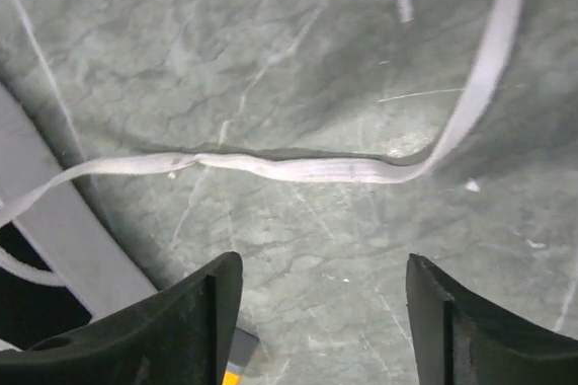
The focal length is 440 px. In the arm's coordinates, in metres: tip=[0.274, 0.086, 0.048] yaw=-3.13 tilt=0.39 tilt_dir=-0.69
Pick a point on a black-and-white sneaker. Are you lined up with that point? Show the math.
Black-and-white sneaker: pixel (48, 277)
Going straight down, the gripper lands at: (358, 198)
Offset right in the image ≈ -0.142 m
Offset up in the image ≈ -0.045 m
Image right, in the arm's axes = (cos(yaw), sin(yaw)) = (cos(-3.13), sin(-3.13)) = (-1.000, -0.012)
Image up, in the arm's axes = (-sin(yaw), cos(yaw)) = (0.012, -1.000)
Move = offset right * image right + offset up * image up = -0.142 * (-1.000, -0.012) + (-0.045) * (0.012, -1.000) = (0.141, 0.047) m
Goal = tip + move = (0.274, 0.086) + (0.141, 0.047) = (0.415, 0.133) m
Length of the move = sqrt(0.141^2 + 0.047^2) = 0.149 m
Lined up (within 0.02 m)? 0.149 >= 0.02, so no
